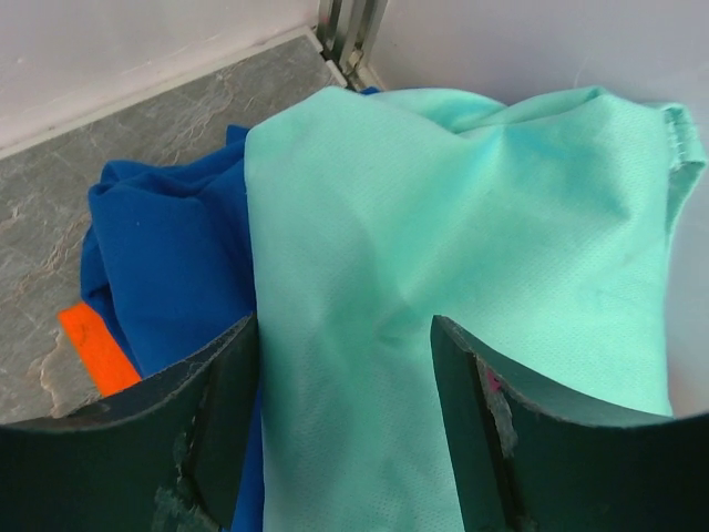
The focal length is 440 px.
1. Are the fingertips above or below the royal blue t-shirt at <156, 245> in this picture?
Below
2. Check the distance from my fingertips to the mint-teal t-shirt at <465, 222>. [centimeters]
Around 6.3 cm
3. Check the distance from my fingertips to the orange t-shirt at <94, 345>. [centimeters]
Around 11.9 cm
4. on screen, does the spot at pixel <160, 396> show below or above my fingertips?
Below
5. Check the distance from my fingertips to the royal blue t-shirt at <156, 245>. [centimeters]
Around 7.9 cm
